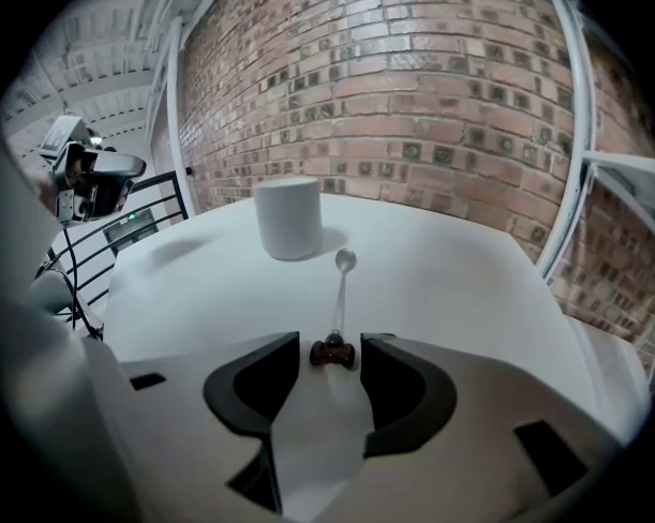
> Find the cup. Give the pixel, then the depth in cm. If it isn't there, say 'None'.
<287, 218>, 16.6 cm
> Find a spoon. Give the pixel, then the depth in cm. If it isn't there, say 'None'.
<341, 289>, 15.8 cm
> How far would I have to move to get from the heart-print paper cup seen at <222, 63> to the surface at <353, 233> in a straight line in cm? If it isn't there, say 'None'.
None
